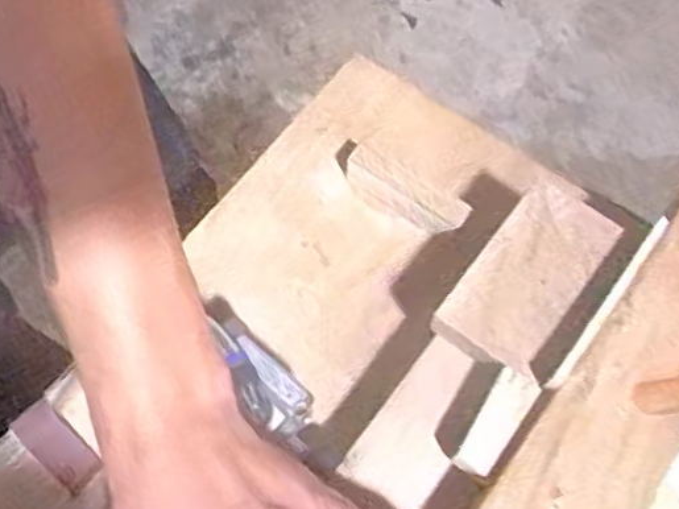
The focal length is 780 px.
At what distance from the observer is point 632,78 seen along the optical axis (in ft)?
4.333

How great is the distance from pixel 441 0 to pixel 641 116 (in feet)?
1.329

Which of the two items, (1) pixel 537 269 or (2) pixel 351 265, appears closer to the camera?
(1) pixel 537 269

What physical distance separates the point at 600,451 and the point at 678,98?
109.5cm

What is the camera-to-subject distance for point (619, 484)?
0.334m

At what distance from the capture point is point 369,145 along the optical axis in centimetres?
48.3

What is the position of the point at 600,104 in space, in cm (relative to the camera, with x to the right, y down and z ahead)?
(42.1, -24.2, 129.2)

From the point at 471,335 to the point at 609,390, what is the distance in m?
0.065

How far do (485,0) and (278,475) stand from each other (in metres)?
1.254

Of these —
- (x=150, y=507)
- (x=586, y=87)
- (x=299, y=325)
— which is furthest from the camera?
(x=586, y=87)

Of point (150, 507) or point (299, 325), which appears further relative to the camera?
point (299, 325)

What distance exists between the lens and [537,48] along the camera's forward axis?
1369mm

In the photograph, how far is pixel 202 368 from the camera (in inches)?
11.80

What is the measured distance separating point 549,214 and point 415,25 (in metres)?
1.104

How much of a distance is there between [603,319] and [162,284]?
0.205m

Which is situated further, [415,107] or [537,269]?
[415,107]

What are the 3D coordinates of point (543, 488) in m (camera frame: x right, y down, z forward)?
(0.087, 0.100, 0.339)

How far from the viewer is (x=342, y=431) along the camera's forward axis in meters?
0.427

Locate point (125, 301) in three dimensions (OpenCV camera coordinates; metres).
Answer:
(-0.079, 0.017, 0.287)

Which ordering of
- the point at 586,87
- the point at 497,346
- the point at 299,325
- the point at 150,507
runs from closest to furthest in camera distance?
the point at 150,507, the point at 497,346, the point at 299,325, the point at 586,87

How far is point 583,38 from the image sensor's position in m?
1.347

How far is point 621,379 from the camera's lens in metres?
0.356

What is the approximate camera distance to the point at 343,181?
1.558ft
